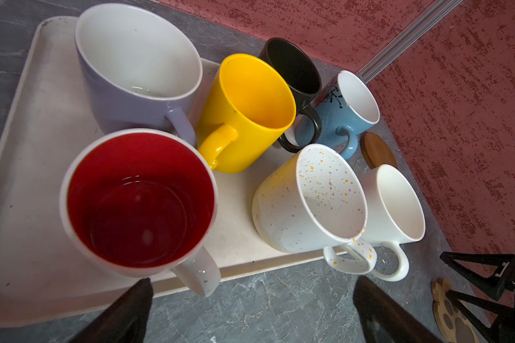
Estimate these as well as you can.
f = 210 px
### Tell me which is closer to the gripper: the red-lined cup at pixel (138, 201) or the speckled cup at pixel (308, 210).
speckled cup

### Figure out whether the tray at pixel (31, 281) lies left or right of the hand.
left

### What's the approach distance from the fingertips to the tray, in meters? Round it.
0.03

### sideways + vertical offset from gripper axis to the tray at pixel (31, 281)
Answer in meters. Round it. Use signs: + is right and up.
(-0.15, -0.04)

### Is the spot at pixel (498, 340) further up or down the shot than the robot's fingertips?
down

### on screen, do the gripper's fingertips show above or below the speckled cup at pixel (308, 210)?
below

